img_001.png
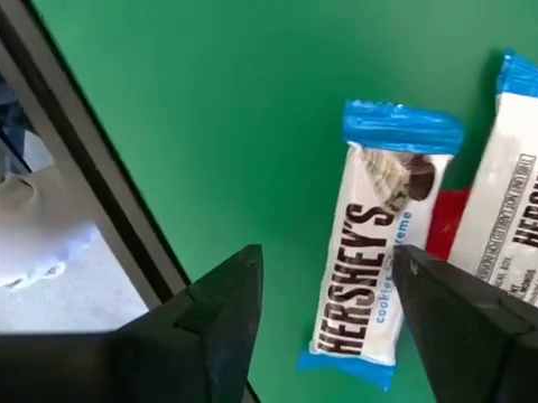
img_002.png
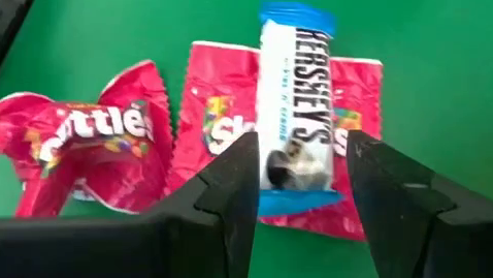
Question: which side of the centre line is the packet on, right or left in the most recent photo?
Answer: left

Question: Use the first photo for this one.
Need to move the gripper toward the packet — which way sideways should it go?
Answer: right

